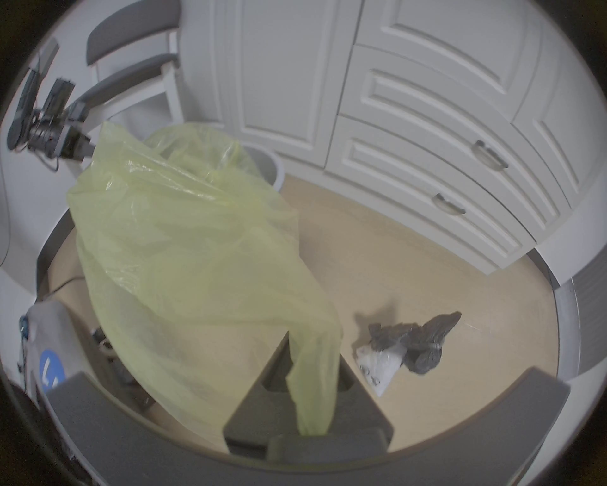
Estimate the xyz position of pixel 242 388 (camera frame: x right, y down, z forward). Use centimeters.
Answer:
(-12.1, 28.5, 24.5)

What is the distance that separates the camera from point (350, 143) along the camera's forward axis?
406 millimetres

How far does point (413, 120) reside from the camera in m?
0.280

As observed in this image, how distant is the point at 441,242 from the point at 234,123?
0.891 meters

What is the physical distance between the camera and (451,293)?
401 millimetres

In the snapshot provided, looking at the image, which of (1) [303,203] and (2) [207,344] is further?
(1) [303,203]

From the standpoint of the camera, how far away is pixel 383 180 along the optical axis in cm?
44.1

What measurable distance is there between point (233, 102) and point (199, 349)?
0.737 meters

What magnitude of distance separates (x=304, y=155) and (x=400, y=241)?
425 millimetres

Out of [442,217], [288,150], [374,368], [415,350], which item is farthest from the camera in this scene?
[288,150]

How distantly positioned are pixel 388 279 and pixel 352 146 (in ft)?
1.254

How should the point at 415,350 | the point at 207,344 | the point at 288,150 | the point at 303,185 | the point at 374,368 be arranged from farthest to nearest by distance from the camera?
the point at 303,185 → the point at 288,150 → the point at 207,344 → the point at 374,368 → the point at 415,350

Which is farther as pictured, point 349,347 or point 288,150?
point 288,150

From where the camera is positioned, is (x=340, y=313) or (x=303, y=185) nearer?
(x=340, y=313)

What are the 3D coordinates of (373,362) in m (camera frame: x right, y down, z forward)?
(0.135, 0.226, 0.255)

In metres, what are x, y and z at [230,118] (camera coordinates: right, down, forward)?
(-0.278, -0.477, 0.496)

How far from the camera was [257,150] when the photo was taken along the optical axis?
0.865 feet

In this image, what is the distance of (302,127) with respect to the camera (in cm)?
43.1

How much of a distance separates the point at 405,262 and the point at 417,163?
11.24 inches

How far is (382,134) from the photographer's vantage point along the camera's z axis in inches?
13.63

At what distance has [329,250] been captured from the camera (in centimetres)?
44.0

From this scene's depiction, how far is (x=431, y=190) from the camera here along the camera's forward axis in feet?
1.246

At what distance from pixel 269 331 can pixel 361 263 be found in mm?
287
